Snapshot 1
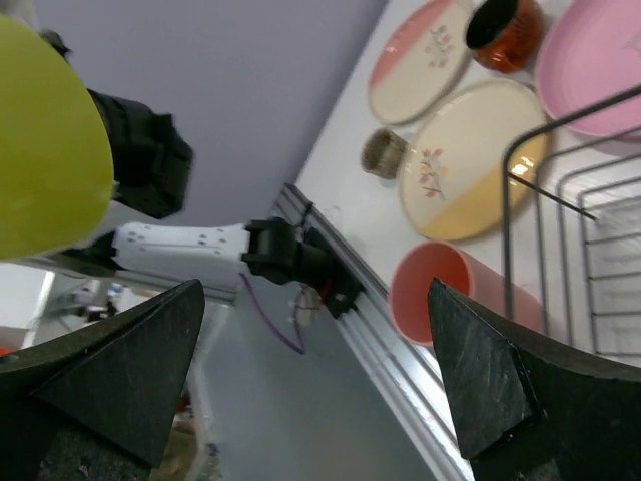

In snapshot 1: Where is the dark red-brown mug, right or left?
right
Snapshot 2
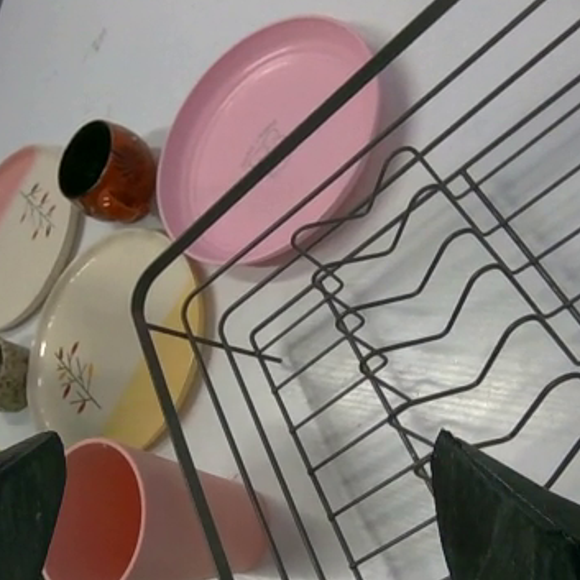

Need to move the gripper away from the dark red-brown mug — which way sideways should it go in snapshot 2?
right
